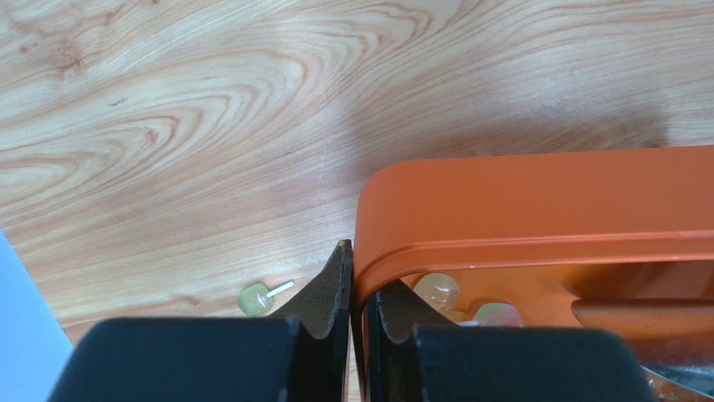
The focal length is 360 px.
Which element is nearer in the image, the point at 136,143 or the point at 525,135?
the point at 525,135

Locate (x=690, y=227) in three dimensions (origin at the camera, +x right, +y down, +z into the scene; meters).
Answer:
(0.086, 0.006, 0.094)

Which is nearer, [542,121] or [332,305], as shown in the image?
[332,305]

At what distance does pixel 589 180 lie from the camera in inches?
4.31

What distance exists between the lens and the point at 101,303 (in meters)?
0.262

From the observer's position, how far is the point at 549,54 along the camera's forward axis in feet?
0.610

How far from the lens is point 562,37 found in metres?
0.183

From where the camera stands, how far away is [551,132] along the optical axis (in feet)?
0.647

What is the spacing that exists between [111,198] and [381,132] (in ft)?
0.598

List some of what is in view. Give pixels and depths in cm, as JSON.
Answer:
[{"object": "orange plastic tray", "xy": [536, 201], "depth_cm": 10.4}]

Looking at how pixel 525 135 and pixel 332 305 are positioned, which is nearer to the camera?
pixel 332 305

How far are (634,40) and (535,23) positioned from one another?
5.0 centimetres

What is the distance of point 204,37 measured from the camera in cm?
20.0

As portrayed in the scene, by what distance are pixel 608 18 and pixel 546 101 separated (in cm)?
4.7

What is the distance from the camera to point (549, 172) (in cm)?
11.4

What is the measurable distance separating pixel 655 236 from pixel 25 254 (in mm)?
357

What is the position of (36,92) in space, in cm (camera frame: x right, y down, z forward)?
(-19.9, -6.9, 21.9)

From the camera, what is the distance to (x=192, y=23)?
199 millimetres
